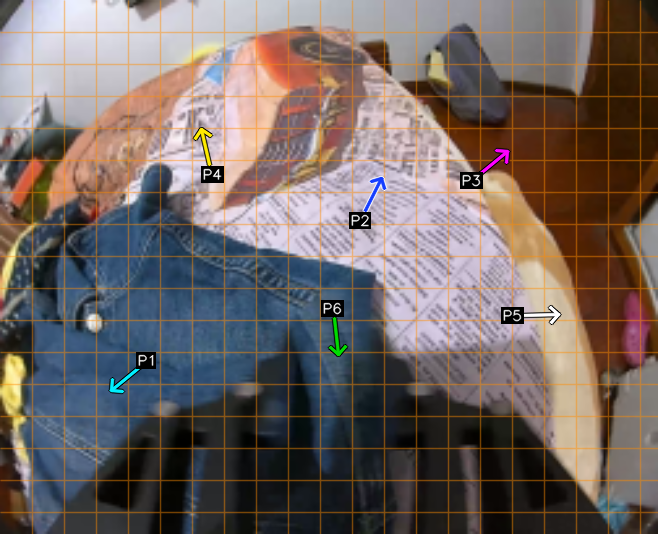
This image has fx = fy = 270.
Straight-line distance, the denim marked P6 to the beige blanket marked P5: 13.6 centimeters.
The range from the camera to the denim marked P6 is 10.5 centimeters.
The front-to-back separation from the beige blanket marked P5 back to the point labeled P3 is 73.8 centimeters.
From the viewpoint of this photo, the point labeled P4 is 29.9 centimeters away.
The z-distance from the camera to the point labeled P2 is 19.6 centimeters.
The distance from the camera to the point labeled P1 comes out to 12.5 centimeters.
